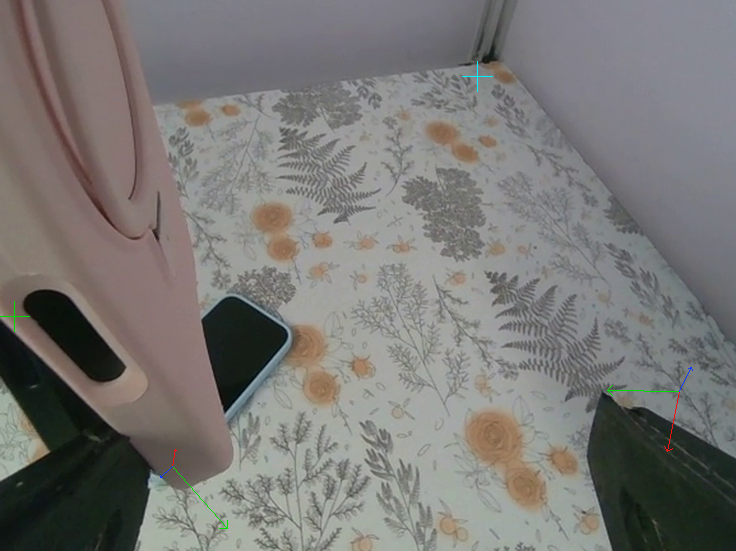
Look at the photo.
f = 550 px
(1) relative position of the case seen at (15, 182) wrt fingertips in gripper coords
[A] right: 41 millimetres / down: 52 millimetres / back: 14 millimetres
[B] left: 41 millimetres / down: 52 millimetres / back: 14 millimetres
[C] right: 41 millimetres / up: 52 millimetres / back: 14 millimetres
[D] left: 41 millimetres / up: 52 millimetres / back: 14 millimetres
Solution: D
